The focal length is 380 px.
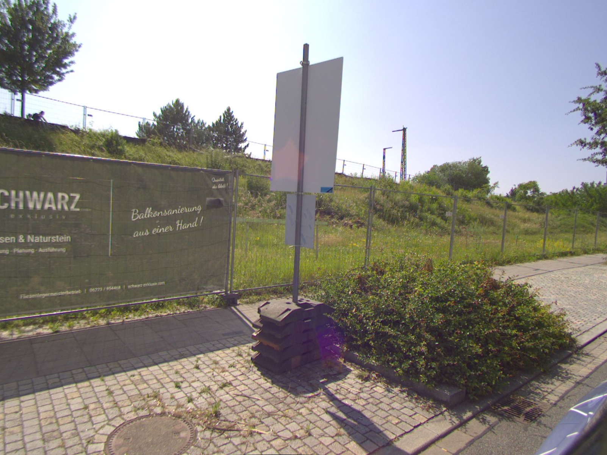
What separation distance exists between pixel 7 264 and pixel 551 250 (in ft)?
57.8

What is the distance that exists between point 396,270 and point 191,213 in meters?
2.85

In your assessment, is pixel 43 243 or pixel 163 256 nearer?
pixel 43 243

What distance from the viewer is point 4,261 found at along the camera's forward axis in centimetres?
375

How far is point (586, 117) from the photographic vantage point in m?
16.8

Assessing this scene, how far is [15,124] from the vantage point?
1854cm

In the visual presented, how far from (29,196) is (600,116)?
19.0 meters

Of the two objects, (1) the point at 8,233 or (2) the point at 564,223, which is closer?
(1) the point at 8,233

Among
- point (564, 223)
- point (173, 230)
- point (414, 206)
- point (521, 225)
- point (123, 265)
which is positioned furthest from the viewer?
point (564, 223)

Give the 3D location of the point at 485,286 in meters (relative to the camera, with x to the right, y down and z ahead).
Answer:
(3.85, 1.21, 8.27)

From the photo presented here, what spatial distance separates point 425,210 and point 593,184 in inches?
2536

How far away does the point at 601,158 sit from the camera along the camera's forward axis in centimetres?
1594

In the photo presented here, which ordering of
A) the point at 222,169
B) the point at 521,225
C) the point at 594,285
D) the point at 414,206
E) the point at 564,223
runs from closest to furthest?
the point at 222,169
the point at 594,285
the point at 414,206
the point at 521,225
the point at 564,223

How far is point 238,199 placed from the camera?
5728mm

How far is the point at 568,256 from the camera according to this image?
52.0ft

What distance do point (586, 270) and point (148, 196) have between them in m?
12.6

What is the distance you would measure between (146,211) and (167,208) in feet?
0.96

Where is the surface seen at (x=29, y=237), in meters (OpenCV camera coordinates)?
(-2.97, 0.11, 3.90)

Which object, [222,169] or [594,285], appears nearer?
[222,169]

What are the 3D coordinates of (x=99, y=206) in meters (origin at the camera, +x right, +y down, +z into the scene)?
(-2.44, -0.24, 4.37)

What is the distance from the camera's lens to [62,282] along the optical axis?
420cm

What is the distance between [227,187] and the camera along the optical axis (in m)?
5.57

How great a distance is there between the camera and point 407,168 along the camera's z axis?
225 ft
